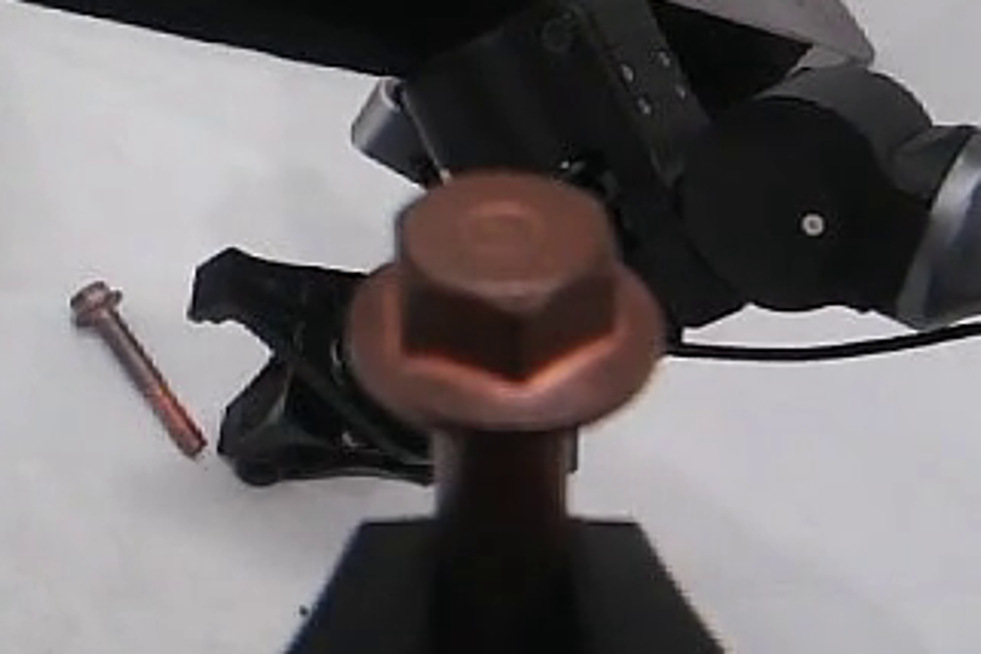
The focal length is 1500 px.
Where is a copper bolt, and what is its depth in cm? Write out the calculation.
Location: (93, 310)
Endpoints: (81, 288), (207, 442)
Apparent size = sqrt((207 - 81)^2 + (442 - 288)^2) = 199 px
Actual size: about 7.2 cm
Depth = focal length * actual size / apparent size = 1500 * 7.2 / 199 = 54.3 cm
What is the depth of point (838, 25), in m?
1.041
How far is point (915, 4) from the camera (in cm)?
102.6
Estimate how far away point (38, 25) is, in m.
0.648
